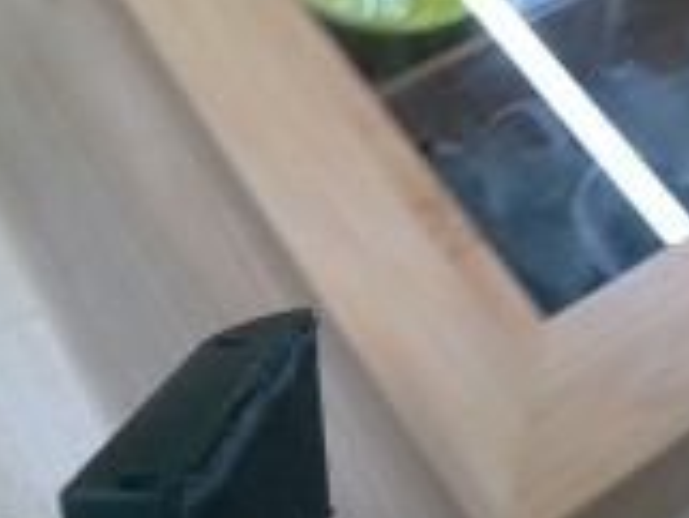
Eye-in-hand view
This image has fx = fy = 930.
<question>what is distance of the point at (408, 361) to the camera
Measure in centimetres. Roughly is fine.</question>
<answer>approx. 13 cm</answer>
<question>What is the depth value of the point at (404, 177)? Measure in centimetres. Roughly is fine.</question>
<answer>approx. 15 cm</answer>
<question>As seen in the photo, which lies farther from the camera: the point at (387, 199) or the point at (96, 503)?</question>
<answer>the point at (387, 199)</answer>
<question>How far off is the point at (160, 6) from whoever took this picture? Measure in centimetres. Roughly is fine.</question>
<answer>approx. 18 cm</answer>
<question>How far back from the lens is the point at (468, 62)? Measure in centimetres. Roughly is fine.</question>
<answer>approx. 17 cm</answer>
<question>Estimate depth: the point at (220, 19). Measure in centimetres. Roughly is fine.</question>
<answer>approx. 17 cm</answer>
